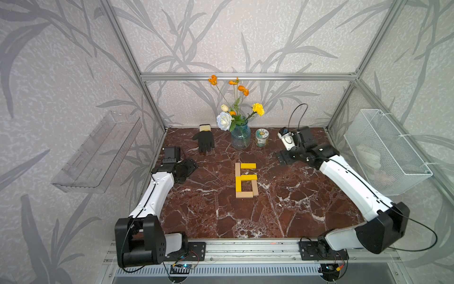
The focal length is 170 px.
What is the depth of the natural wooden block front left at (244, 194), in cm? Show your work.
Actual span ≈ 9.2 cm
Edges: (235, 194), (252, 194)
Span in pixels = 252 - 235 = 17 px
Distance from the camera = focal length * actual span / span in pixels = 170 * 9.2 / 17 = 92.0 cm
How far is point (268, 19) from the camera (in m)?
0.78
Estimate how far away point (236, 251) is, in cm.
76.5
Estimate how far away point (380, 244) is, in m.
0.41
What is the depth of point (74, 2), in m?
0.60
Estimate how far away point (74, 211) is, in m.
0.61
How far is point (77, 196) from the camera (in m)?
0.62
